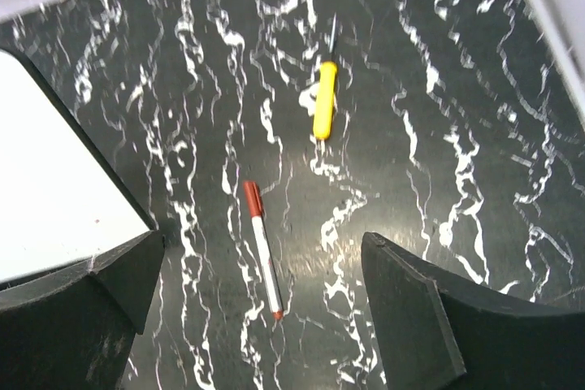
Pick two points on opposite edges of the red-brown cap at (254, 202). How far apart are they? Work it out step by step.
Real span ≈ 3.8 cm
Opposite edges: (249, 180), (257, 215)
Span in the image = √((257 − 249)² + (215 − 180)²) = 36 px
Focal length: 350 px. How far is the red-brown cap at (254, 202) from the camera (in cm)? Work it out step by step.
Depth = focal length × real span / span in the image = 350 × 3.8 / 36 = 36.9 cm
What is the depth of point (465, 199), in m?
0.323
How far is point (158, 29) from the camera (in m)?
0.472
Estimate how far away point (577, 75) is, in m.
0.328
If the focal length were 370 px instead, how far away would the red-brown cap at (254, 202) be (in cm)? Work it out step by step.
Depth = focal length × real span / span in the image = 370 × 3.8 / 36 = 39.1 cm
